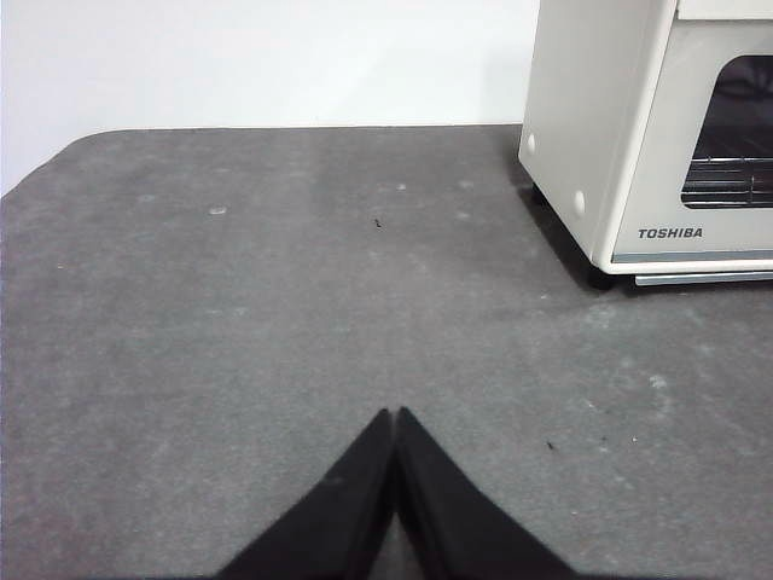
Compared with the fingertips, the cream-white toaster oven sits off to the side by 14 centimetres to the right.
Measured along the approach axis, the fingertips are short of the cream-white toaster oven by 22 centimetres.
